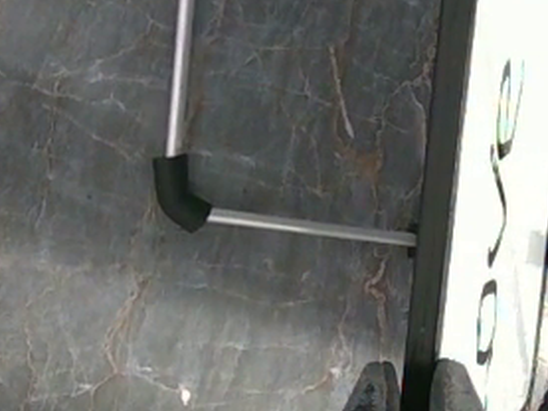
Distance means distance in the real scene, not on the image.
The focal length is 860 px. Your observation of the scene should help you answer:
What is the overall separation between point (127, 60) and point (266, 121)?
50 mm

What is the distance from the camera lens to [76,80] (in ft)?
0.89

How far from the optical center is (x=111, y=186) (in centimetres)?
27.6

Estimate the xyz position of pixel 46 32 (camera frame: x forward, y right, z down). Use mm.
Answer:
(267, -64, -49)

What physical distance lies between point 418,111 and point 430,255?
0.655 feet

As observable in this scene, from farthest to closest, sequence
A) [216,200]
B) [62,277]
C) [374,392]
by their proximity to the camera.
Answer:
1. [216,200]
2. [62,277]
3. [374,392]

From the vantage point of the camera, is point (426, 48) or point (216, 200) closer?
point (216, 200)

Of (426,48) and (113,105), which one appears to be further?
(426,48)

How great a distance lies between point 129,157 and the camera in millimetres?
279

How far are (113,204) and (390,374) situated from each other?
160 millimetres

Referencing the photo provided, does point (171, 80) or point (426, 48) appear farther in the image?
point (426, 48)

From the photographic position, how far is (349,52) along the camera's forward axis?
0.31 metres

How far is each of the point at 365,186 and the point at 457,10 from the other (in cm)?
18.3

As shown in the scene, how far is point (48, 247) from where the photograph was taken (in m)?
0.27

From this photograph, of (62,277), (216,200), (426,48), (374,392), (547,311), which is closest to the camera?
(374,392)

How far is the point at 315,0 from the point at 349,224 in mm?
80

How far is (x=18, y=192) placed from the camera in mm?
264

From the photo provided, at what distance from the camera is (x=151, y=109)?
0.28 m

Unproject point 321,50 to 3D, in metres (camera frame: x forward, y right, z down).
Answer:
(0.309, 0.018, -0.054)

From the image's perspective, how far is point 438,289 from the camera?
136mm

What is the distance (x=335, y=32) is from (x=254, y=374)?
0.12 m

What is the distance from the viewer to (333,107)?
1.024 ft

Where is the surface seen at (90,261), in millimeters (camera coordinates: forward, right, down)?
(274, -55, 18)
